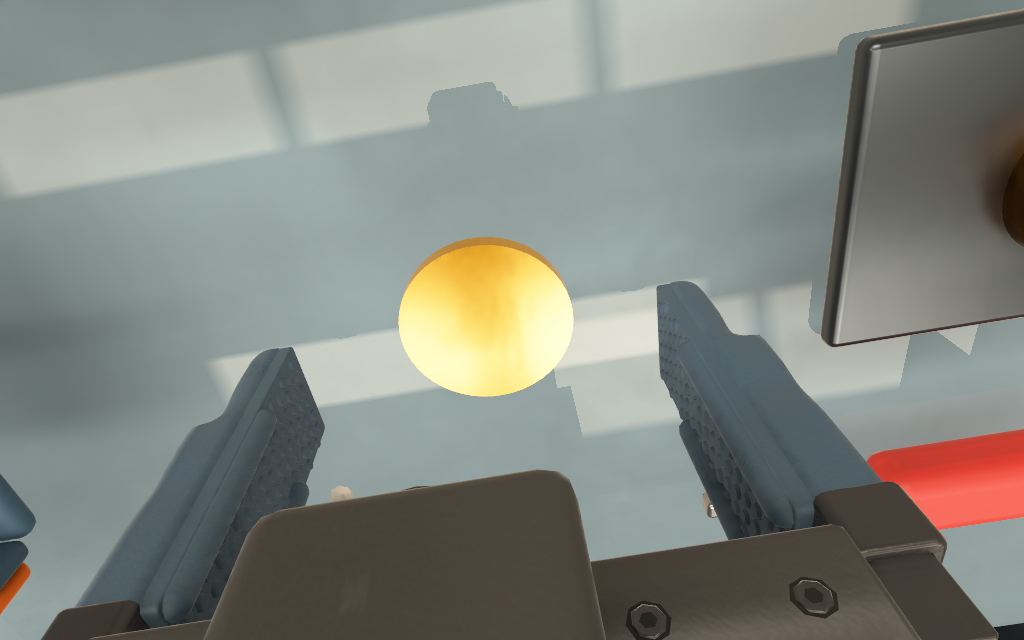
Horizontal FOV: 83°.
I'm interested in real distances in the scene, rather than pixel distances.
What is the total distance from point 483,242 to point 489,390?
0.163 feet

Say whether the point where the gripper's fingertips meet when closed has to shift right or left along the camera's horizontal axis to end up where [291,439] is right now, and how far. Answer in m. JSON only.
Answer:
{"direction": "left", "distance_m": 0.045}

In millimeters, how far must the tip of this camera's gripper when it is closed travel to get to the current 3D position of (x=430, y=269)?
30

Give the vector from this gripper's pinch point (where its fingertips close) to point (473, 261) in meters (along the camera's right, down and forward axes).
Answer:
(-0.003, -0.027, 0.006)

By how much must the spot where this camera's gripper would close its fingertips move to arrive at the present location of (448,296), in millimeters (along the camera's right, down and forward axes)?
(-10, -17, 11)

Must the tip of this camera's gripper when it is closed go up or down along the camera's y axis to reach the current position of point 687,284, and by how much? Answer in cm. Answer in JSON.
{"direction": "up", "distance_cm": 2.0}

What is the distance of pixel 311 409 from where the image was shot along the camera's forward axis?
6.20 inches

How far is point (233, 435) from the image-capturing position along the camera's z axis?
12.2 cm

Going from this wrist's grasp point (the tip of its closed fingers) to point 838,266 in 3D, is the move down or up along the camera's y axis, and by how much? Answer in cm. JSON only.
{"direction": "up", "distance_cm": 2.6}

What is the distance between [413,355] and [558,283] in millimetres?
49

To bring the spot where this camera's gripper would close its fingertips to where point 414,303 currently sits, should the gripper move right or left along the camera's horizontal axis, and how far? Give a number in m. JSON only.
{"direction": "left", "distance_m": 0.020}

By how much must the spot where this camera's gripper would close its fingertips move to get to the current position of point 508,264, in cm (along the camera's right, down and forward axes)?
(0.7, -2.6, 0.7)

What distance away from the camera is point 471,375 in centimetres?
18.3

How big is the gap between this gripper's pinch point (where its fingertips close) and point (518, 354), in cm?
2.4

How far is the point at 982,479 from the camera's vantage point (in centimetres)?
19.7

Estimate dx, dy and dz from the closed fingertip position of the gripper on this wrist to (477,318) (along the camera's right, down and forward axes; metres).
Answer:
(-0.002, -0.011, 0.015)

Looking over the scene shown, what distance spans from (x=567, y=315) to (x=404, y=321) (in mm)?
48

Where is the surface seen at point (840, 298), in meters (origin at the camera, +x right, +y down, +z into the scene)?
(0.098, -0.006, 0.174)

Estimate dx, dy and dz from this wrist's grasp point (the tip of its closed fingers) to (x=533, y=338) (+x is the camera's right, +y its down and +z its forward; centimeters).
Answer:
(1.5, -0.5, 1.9)

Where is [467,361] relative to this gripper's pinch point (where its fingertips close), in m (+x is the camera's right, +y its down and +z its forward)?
(-0.006, 0.002, 0.022)
